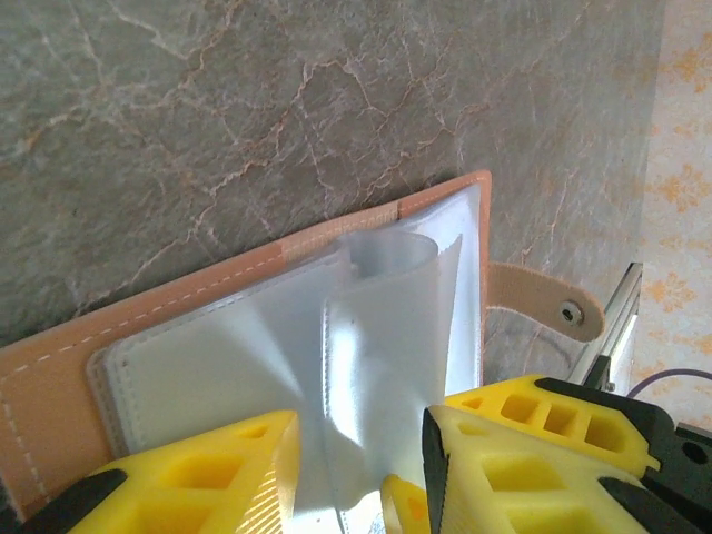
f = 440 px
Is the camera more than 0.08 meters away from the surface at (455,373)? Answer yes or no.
Yes
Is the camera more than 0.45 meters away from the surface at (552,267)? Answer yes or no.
No
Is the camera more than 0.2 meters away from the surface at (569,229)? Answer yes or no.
Yes
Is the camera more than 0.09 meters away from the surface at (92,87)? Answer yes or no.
No
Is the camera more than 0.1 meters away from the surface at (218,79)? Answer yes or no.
No
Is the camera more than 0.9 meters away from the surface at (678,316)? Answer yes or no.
No
